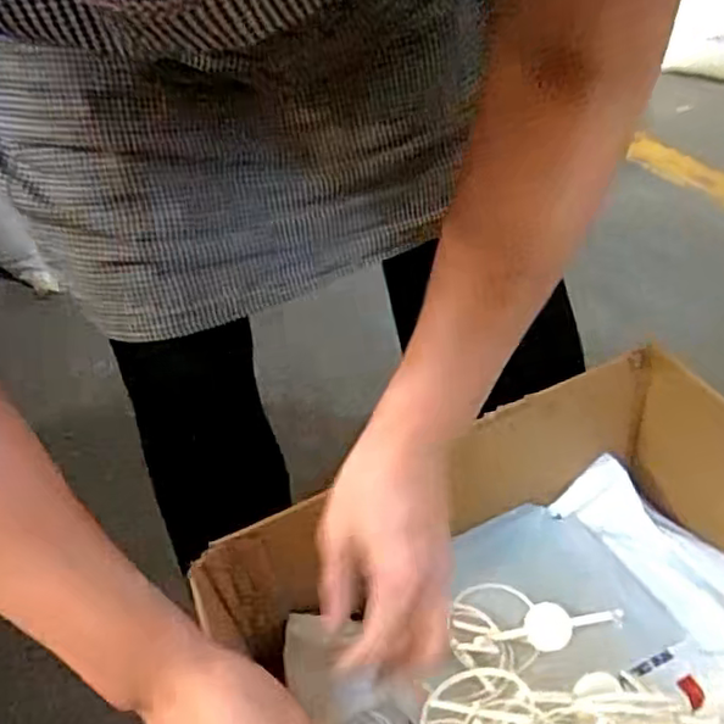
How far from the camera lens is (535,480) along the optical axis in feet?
2.531

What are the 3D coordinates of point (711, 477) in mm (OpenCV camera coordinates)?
(357, 118, 769)

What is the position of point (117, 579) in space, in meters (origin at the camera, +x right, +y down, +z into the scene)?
(-0.122, 0.108, 0.375)

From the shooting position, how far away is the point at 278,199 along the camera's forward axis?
556mm

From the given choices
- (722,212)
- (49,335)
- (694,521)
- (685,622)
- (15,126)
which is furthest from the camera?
(722,212)

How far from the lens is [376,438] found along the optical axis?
40.0 cm

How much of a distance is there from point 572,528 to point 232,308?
1.351 ft

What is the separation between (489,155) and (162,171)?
252mm

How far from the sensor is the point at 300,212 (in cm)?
56.3

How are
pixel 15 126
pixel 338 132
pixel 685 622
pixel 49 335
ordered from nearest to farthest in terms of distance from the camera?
1. pixel 15 126
2. pixel 338 132
3. pixel 685 622
4. pixel 49 335

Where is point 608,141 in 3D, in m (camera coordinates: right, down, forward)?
(0.118, -0.105, 0.358)

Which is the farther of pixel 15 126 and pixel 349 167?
pixel 349 167

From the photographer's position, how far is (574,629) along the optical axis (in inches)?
26.65

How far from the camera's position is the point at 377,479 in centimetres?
39.1

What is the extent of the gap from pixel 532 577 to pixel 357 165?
41.7 centimetres

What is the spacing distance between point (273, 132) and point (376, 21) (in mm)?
105

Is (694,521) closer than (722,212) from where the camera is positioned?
Yes

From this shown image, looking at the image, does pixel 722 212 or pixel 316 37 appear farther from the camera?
pixel 722 212

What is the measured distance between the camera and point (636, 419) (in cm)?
76.1

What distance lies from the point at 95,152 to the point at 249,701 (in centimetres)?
36.4

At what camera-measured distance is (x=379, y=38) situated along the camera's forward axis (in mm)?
532

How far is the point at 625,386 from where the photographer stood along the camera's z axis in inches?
28.42

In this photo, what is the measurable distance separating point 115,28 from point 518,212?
30.5cm
